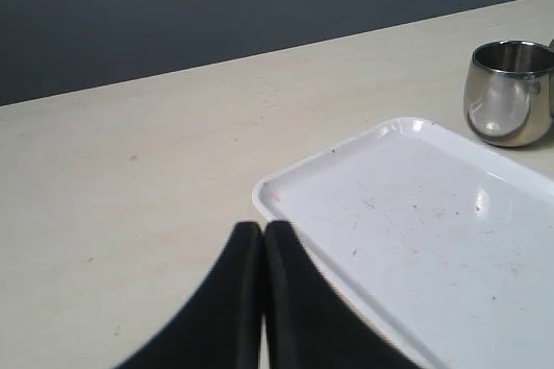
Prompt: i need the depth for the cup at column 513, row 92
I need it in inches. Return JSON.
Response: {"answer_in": 17.3}

